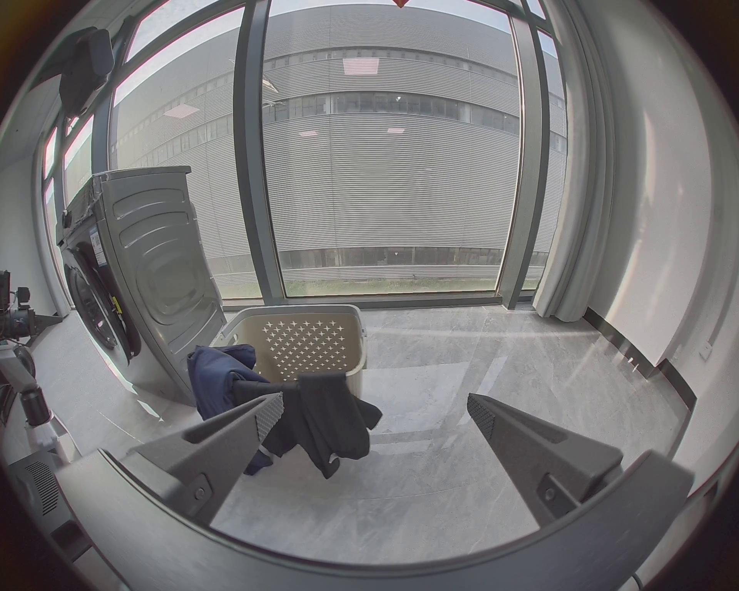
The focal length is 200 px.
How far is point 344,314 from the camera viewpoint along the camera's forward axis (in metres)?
0.571

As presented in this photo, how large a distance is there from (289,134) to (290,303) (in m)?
0.946

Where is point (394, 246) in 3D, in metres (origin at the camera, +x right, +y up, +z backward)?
(0.139, 0.277, -1.123)

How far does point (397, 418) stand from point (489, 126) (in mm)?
1463

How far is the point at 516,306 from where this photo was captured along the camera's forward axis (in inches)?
47.18

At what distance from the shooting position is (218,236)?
100.9cm

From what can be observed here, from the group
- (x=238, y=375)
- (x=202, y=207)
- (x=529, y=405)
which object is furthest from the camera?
(x=202, y=207)

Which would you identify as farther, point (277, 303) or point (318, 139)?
point (277, 303)

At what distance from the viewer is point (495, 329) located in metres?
1.003

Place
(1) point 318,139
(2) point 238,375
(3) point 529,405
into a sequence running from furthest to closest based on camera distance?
(1) point 318,139 → (3) point 529,405 → (2) point 238,375

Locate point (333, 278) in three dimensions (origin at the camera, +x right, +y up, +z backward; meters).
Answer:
(-0.220, 0.099, -1.203)

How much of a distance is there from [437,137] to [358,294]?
100.4 cm

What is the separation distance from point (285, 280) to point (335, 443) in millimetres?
1020

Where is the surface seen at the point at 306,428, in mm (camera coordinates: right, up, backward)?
(-133, -282, -365)

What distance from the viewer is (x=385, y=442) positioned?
1.741ft

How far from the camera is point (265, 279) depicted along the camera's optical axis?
1001 millimetres

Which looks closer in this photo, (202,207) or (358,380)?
(358,380)

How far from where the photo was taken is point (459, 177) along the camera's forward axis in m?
0.944

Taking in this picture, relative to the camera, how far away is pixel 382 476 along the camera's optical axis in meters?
0.438

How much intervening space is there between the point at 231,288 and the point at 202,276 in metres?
0.582

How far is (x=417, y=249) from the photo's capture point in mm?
1136

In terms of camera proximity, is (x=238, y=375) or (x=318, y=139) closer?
(x=238, y=375)

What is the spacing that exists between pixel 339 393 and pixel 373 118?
1.140 metres
